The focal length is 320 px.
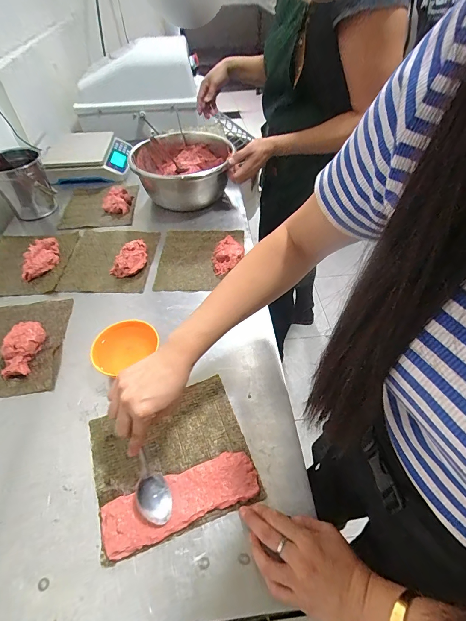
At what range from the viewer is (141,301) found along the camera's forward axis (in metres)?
0.630

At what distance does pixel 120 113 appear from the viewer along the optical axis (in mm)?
1172

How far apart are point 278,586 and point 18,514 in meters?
0.324

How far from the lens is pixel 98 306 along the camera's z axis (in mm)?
620

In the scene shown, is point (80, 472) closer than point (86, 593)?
No

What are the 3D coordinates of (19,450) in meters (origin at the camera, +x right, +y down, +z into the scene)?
(-0.304, 0.199, 0.457)

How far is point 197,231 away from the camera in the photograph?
2.541 feet

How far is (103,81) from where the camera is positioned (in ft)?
3.586

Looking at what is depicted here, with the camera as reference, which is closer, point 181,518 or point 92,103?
point 181,518

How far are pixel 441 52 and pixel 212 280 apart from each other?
20.38 inches

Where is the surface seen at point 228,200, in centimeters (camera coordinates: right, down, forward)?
(-1.3, -29.8, 87.2)

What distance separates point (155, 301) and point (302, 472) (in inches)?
15.52

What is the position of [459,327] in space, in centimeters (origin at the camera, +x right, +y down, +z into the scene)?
(11.8, 0.9, 16.7)

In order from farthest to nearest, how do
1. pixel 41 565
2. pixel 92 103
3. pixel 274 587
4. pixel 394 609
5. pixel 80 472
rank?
1. pixel 92 103
2. pixel 80 472
3. pixel 41 565
4. pixel 274 587
5. pixel 394 609

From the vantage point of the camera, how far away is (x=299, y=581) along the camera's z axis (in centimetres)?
32.5

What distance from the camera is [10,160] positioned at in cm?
80.4

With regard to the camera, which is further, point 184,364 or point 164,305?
point 164,305

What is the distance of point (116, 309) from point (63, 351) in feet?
0.386

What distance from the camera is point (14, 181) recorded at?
0.743 metres

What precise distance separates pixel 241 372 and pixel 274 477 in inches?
6.36

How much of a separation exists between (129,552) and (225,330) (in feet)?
0.906

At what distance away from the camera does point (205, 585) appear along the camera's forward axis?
13.71 inches

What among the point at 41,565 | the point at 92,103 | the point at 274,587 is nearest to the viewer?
the point at 274,587
